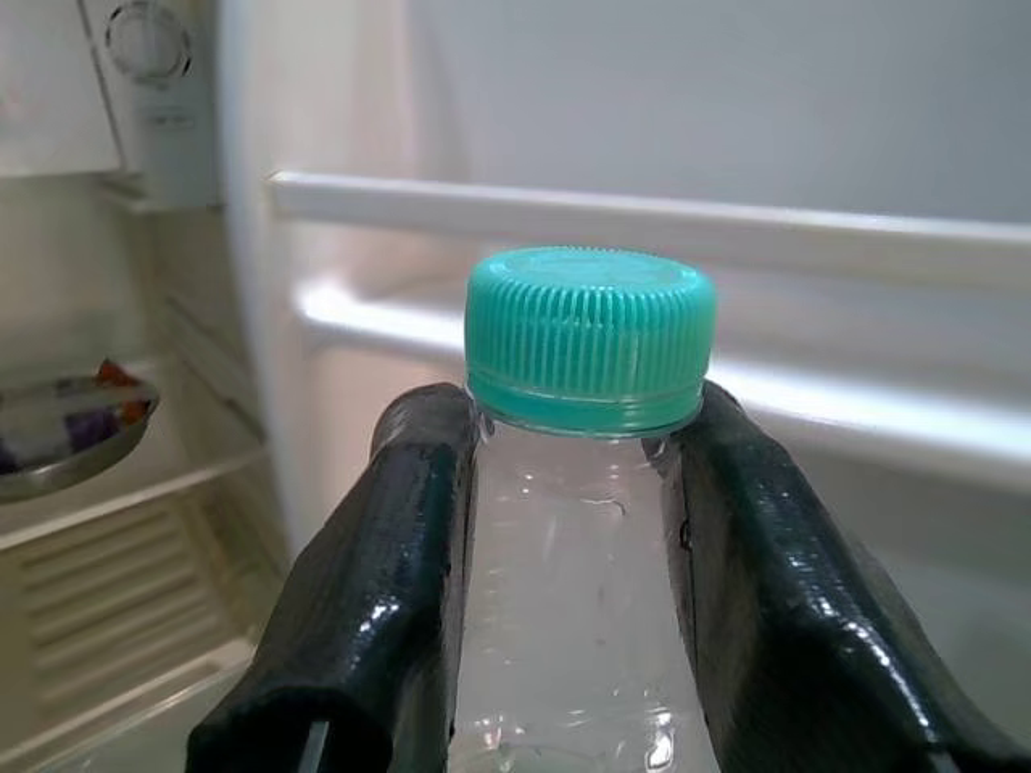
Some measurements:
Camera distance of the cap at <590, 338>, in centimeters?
7.0 centimeters.

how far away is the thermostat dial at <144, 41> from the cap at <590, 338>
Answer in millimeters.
377 millimeters.

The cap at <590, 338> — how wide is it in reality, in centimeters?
3.0 centimeters.

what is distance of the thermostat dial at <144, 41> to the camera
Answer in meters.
0.338 meters.

